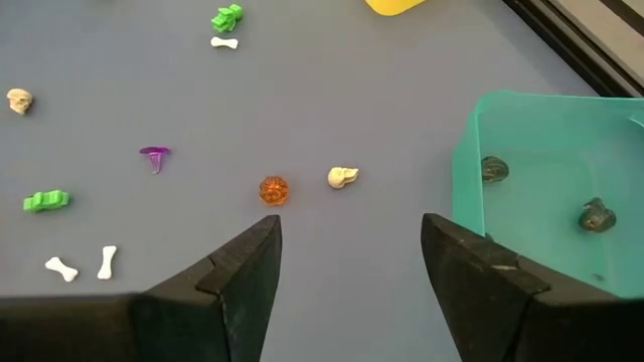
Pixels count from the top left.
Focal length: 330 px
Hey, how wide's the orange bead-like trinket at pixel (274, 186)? Approx. 0.023 meters.
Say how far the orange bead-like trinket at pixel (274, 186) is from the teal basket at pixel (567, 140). Approx. 0.230 meters.
